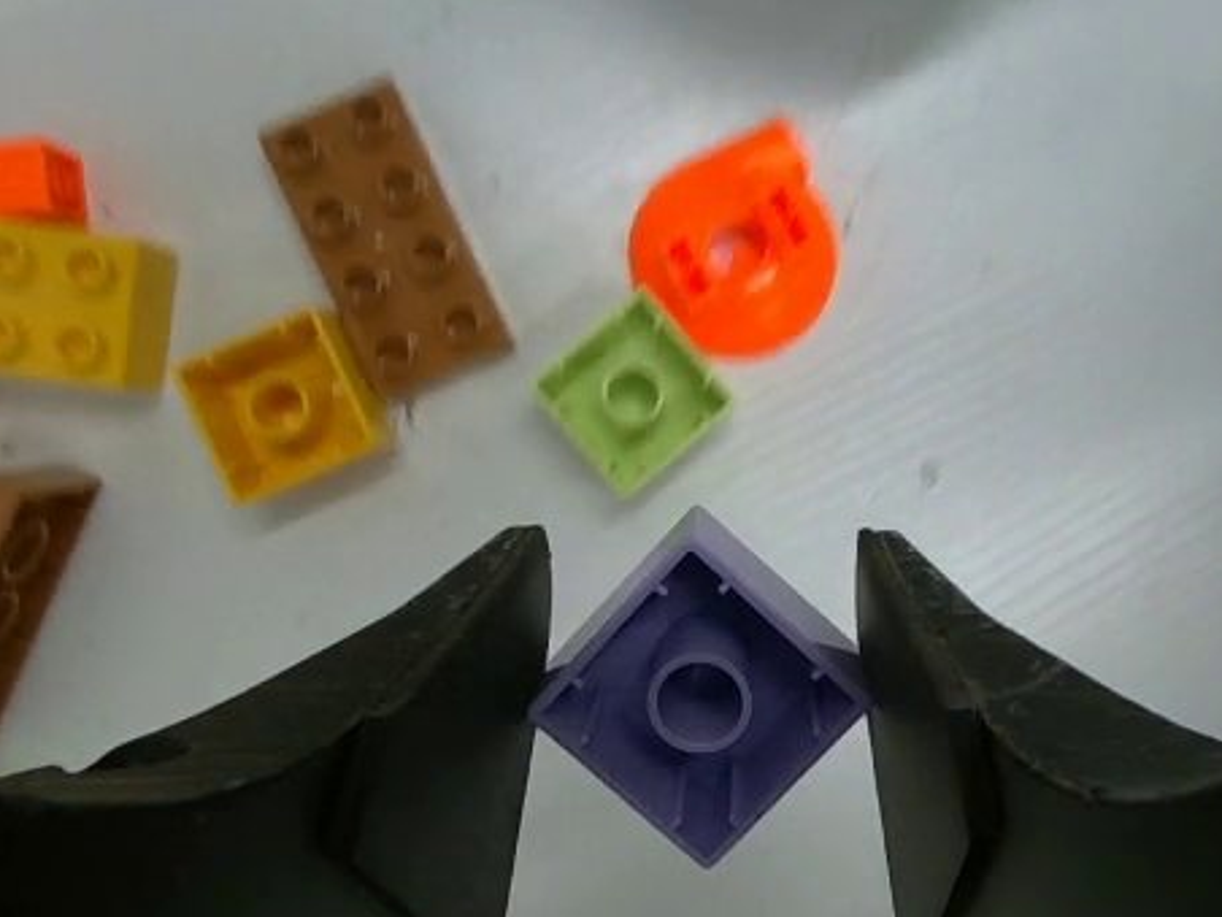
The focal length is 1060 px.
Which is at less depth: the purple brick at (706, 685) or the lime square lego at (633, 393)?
The purple brick.

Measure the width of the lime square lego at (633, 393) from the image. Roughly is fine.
3 centimeters.

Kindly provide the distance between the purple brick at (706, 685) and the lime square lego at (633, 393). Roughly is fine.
10 centimeters.

